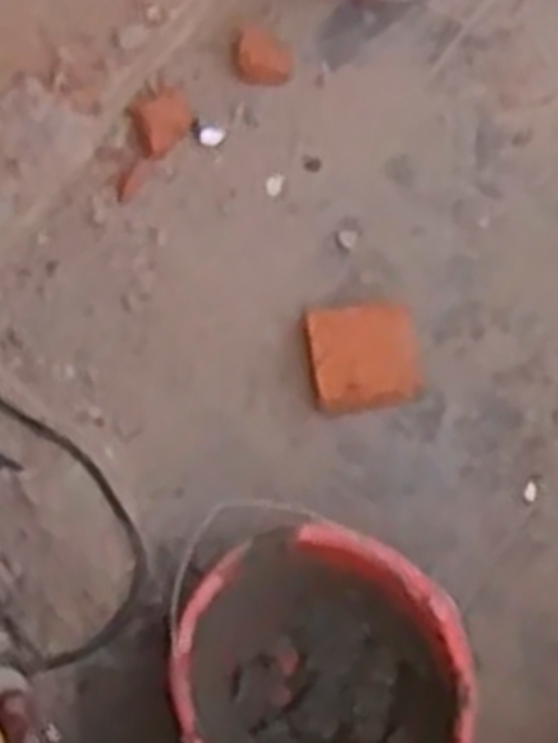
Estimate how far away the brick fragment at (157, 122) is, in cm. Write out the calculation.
Opposite edges: (143, 94), (166, 154)
True size ≈ 6.6 cm
Size in the image = √((166 − 143)² + (154 − 94)²) = 64 px
Focal length ≈ 1490 px
Distance from the camera = focal length × true size ÷ size in the image = 1490 × 6.6 ÷ 64 = 153.7 cm
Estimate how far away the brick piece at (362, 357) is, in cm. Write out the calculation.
Opposite edges: (309, 364), (417, 346)
True size ≈ 10.5 cm
Size in the image = √((417 − 309)² + (364 − 346)²) = 109 px
Distance from the camera = focal length × true size ÷ size in the image = 1490 × 10.5 ÷ 109 = 143.5 cm
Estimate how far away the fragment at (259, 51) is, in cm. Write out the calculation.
Opposite edges: (232, 58), (293, 58)
True size ≈ 6.4 cm
Size in the image = 293 − 232 = 61 px
Distance from the camera = focal length × true size ÷ size in the image = 1490 × 6.4 ÷ 61 = 156.3 cm
